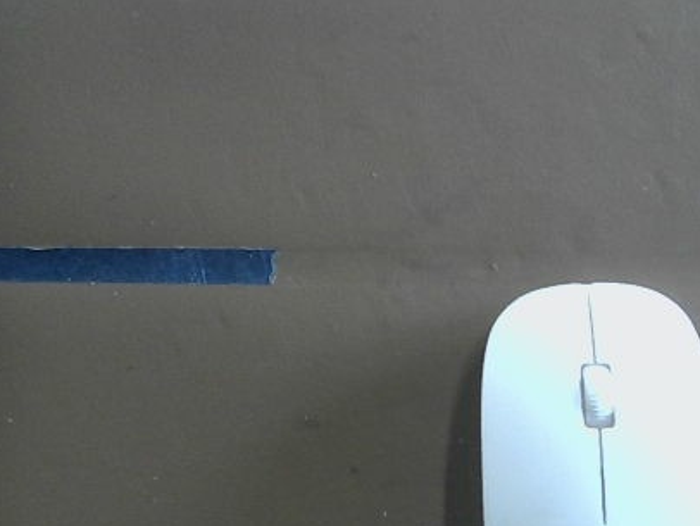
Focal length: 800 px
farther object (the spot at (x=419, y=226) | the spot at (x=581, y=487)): the spot at (x=419, y=226)
